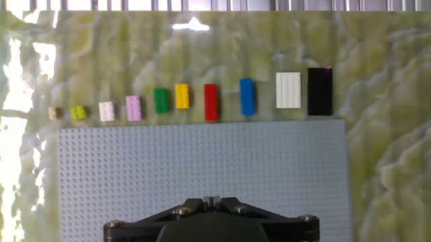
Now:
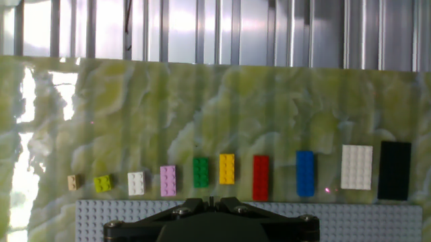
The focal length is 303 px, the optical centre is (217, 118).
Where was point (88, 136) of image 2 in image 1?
[64, 75]
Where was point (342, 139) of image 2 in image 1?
[275, 68]
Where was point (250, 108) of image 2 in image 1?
[199, 46]
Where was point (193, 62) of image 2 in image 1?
[150, 10]
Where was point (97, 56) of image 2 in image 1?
[69, 9]
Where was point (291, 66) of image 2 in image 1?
[231, 10]
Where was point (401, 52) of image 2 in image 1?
out of view
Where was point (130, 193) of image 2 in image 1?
[102, 120]
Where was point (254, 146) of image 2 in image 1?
[205, 78]
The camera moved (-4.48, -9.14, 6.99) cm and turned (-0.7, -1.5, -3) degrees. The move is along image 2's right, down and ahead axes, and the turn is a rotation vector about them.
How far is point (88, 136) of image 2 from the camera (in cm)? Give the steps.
Same point in image 1: (64, 75)
Lens distortion: small
With the camera's turn undone = (64, 75) rotated by (0.7, 1.5, 3) degrees = (76, 64)
Shift in y = 64 - 136 = -72 px
Pixels from centre = 64 - 118 = -54 px
Depth = (focal length * move down - pixels from centre * move ahead) / shift = (303 * (-9.14) - (-54) * 6.99) / (-72) = (-2769.42 - (-377.46)) / (-72) = -2391.96 / (-72) = 33.2 cm
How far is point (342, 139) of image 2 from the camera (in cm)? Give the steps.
Same point in image 1: (275, 68)
Lens distortion: small
With the camera's turn undone = (275, 68) rotated by (0.7, 1.5, 3) degrees = (286, 67)
Shift in y = 67 - 139 = -72 px
Pixels from centre = 67 - 118 = -51 px
Depth = (focal length * move down - pixels from centre * move ahead) / shift = (303 * (-9.14) - (-51) * 6.99) / (-72) = (-2769.42 - (-356.49)) / (-72) = -2412.93 / (-72) = 33.5 cm
